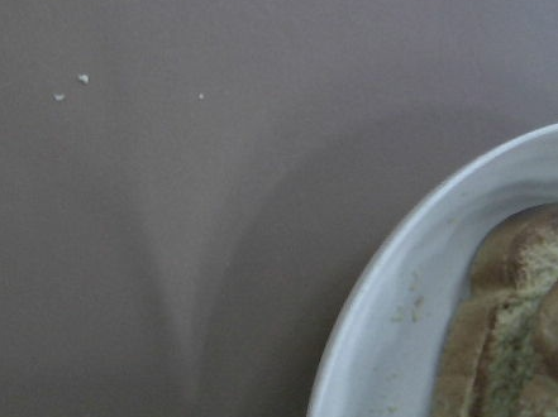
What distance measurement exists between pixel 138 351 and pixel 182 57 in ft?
0.334

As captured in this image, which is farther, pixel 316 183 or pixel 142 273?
pixel 316 183

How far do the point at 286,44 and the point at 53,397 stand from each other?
0.146 meters

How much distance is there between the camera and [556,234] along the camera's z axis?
0.195m

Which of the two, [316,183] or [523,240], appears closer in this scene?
[523,240]

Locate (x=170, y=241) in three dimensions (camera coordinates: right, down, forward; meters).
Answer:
(-0.037, 0.011, 0.200)

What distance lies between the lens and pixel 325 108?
225 millimetres

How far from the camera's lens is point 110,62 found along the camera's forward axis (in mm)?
195

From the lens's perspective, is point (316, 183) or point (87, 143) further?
point (316, 183)

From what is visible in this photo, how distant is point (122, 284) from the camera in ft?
0.635

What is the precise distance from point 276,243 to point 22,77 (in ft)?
0.336

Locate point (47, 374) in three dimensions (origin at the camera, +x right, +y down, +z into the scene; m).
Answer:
(-0.072, 0.052, 0.184)

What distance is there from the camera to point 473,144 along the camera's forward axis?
25.2 cm

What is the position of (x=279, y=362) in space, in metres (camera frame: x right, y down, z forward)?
(0.000, 0.055, 0.213)

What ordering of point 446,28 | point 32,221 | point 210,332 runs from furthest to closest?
1. point 446,28
2. point 210,332
3. point 32,221

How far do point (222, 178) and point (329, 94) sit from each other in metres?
0.055

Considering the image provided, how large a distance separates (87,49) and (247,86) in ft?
0.187

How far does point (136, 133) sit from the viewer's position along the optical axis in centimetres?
19.7

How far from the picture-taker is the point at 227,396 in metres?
0.205

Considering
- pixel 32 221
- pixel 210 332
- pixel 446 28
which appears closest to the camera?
pixel 32 221

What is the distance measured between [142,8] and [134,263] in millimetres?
88

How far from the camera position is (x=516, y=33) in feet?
0.869

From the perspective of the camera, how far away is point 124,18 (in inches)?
7.79
